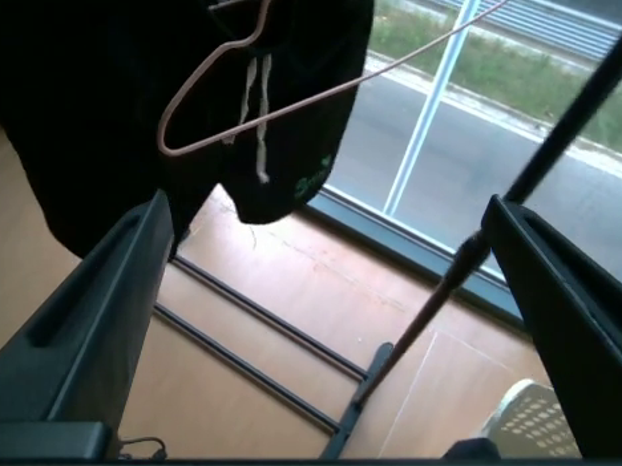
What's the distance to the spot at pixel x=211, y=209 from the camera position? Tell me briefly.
Somewhere near 1324 millimetres.

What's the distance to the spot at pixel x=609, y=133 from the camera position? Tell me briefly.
Somewhere near 814 millimetres.

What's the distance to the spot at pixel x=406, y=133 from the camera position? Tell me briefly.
Somewhere near 1062 millimetres.

